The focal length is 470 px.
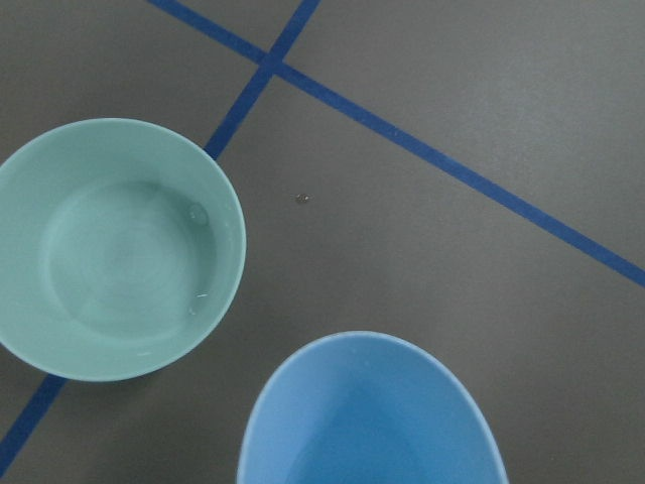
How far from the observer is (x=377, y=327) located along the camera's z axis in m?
0.261

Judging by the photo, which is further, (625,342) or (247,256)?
(625,342)

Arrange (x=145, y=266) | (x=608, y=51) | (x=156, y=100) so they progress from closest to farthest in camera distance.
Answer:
(x=145, y=266)
(x=156, y=100)
(x=608, y=51)

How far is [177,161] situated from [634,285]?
0.917ft

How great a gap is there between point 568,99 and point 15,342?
13.46 inches

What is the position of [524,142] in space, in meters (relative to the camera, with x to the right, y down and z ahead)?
(0.128, -0.062, 0.296)

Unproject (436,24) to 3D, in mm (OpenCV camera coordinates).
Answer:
(75, -141, 304)

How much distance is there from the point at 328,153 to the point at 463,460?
18.1cm

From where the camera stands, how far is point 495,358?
267 mm

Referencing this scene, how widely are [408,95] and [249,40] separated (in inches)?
4.09

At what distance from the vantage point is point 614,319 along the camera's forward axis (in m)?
0.281

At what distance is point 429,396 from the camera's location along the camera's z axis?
15.8 cm

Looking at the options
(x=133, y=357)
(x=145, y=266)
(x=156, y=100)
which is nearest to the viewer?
(x=133, y=357)

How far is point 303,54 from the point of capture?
28.8 cm

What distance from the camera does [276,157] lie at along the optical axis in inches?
10.74

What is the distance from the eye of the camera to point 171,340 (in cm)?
22.7

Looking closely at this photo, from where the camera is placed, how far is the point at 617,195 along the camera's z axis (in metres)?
0.297

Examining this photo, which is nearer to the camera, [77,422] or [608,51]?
[77,422]

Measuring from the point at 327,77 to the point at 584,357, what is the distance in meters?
0.228

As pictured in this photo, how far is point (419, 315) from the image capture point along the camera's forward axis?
26.6 centimetres

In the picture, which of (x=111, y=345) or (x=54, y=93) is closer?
(x=111, y=345)

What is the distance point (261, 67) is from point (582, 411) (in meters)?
0.278

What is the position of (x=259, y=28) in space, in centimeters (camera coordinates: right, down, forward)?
(-3.9, -13.1, 28.8)
